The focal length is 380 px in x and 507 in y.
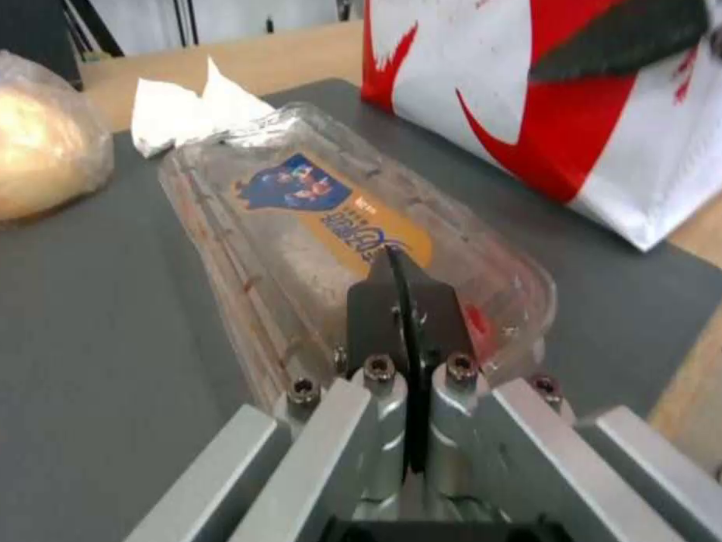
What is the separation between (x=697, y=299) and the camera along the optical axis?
7.68 inches

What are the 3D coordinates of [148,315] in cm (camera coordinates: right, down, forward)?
(-10.4, 1.6, 18.3)

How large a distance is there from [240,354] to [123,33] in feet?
9.895

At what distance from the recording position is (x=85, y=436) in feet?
0.457

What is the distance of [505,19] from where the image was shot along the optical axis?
216 mm

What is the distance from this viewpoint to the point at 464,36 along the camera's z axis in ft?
0.800

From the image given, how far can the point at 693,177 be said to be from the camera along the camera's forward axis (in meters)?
0.212

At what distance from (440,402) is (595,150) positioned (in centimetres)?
17.9

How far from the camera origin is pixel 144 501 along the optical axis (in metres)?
0.124

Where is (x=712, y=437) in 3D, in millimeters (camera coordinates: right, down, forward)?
(138, 49, 146)

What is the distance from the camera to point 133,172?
0.929ft

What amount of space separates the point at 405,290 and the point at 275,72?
1.438ft

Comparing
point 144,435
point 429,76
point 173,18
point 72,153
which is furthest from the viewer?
point 173,18

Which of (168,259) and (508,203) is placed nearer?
(168,259)

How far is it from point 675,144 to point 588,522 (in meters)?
0.199

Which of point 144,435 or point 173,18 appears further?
point 173,18

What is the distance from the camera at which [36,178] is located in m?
0.228

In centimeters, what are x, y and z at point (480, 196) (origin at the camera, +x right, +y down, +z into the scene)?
(8.4, -3.9, 26.3)

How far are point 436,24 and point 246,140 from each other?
0.518 ft

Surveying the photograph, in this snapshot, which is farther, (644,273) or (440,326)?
(644,273)

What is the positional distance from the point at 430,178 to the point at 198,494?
0.243m

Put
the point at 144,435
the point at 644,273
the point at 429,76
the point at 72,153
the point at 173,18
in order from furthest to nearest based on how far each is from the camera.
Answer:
the point at 173,18, the point at 429,76, the point at 72,153, the point at 644,273, the point at 144,435

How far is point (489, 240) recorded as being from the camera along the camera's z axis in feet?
0.736
